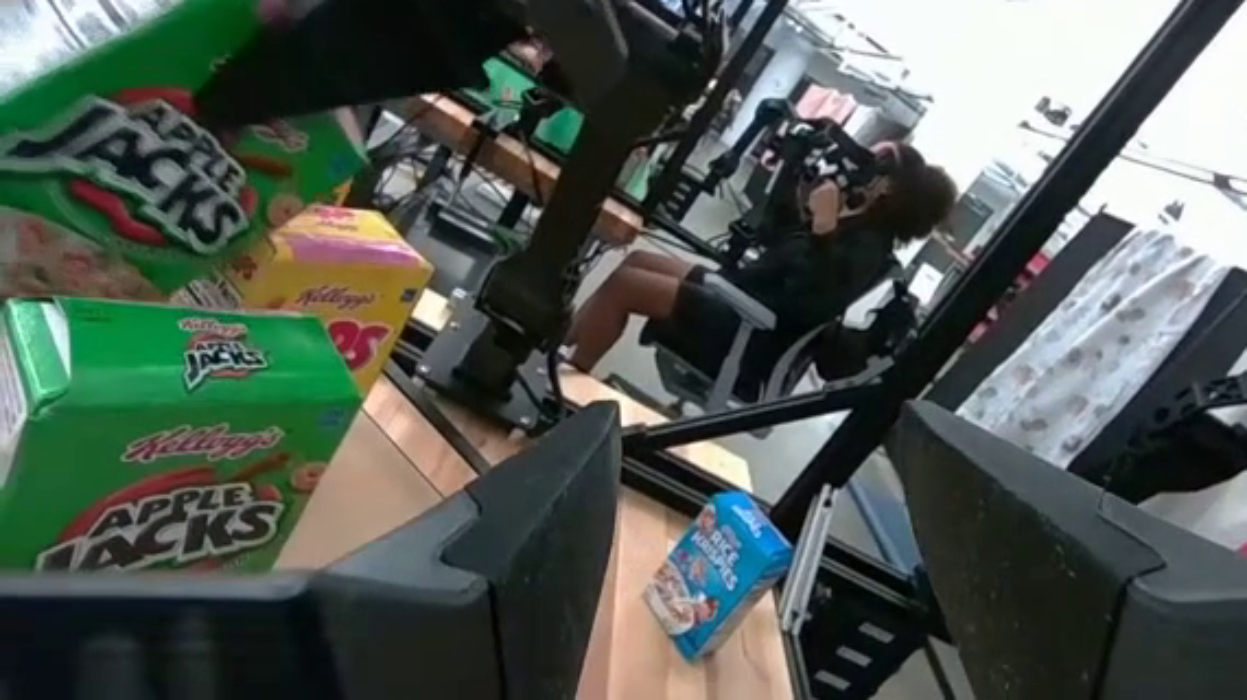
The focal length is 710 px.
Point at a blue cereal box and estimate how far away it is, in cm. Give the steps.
Location: (731, 556)
Opposite edges: (678, 542), (750, 607)
Size in the image = sqrt((750 - 678)**2 + (607 - 542)**2) = 97 px
True size ~ 8.0 cm
Depth = focal length * true size / size in the image = 710 * 8.0 / 97 = 58.6 cm
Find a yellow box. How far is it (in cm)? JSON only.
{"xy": [333, 270], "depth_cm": 25.6}
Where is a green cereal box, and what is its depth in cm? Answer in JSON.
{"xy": [178, 407], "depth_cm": 16.8}
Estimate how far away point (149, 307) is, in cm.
17.8
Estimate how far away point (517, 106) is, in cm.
183.5
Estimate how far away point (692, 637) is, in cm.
58.9
